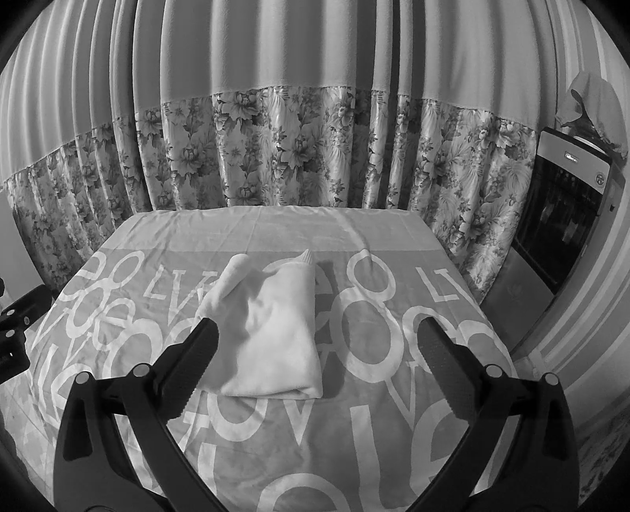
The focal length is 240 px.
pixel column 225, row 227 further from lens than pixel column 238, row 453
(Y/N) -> Y
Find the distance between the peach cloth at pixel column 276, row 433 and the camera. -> 24.1 centimeters
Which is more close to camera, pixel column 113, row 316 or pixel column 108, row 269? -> pixel column 113, row 316
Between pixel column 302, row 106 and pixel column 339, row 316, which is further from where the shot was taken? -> pixel column 302, row 106
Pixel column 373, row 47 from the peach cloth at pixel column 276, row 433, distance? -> 105.2 centimeters
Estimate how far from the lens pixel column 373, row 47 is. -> 61.0 centimeters
